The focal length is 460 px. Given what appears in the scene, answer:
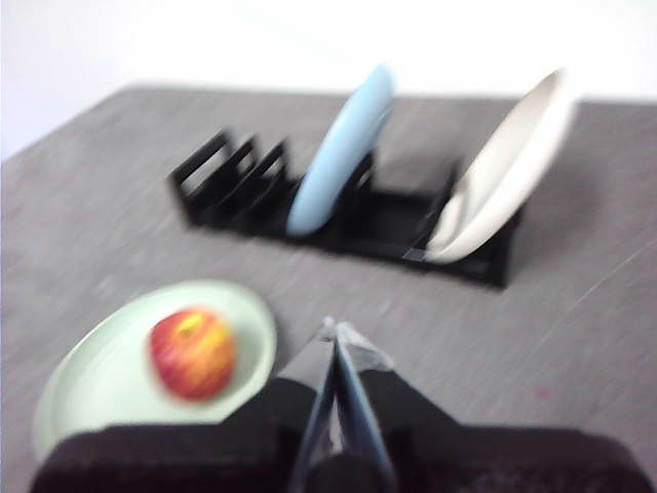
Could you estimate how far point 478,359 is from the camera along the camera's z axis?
1.305 ft

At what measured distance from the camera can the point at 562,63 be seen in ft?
2.24

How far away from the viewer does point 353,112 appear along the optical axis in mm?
390

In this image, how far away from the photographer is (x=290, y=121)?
793 millimetres

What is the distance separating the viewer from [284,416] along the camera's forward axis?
81 millimetres

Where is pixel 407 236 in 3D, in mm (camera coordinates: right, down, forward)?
(79, -9, 518)

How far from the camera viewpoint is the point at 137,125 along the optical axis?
86.9cm

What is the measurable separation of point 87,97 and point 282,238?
811 millimetres

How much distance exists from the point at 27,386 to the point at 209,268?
0.21 m

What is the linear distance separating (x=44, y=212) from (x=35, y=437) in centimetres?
39.1

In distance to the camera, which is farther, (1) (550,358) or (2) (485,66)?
(2) (485,66)

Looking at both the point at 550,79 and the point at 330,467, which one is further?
the point at 550,79

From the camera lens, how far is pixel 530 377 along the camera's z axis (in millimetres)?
378

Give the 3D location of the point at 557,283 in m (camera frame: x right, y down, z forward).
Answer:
(0.212, 0.037, 0.446)

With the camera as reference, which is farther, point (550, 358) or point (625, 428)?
point (550, 358)

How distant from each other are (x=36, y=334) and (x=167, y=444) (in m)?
0.54

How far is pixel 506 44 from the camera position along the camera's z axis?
695mm
